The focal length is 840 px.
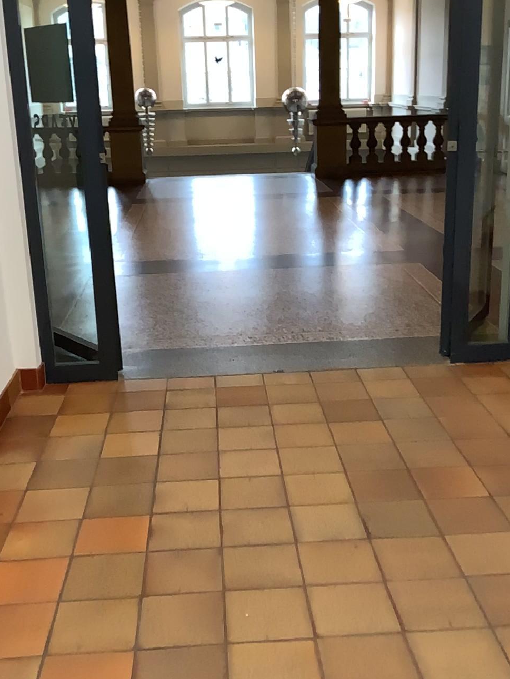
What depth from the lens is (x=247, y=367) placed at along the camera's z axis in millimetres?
4580

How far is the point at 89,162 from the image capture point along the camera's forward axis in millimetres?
4261

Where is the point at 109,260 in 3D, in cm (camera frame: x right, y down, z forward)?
(-75, -40, 429)

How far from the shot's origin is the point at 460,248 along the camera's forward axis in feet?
14.3

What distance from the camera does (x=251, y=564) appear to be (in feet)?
9.06

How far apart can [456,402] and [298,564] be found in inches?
62.3

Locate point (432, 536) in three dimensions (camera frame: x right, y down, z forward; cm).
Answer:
(61, 67, 289)

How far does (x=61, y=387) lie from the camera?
429 centimetres

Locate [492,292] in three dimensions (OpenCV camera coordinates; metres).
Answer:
(1.26, -0.25, 4.45)

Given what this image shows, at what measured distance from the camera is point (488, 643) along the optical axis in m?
2.35

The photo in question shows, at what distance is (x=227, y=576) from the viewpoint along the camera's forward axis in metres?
2.70

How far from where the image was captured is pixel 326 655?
2.32 metres

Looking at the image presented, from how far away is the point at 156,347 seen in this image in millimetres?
4860

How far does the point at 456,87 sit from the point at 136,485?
96.7 inches

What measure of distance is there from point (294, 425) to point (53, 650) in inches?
66.4
